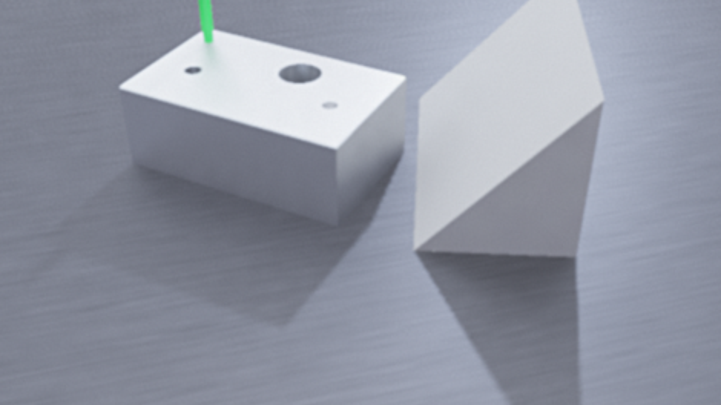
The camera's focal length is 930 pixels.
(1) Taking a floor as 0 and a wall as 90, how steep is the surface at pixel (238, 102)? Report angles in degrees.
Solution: 0
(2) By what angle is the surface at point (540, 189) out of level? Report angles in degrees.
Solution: 90
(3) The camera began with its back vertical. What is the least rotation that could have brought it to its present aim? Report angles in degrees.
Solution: 36
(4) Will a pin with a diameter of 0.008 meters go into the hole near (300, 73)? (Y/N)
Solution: Y
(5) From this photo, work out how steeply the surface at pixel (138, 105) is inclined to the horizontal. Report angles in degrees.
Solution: 90
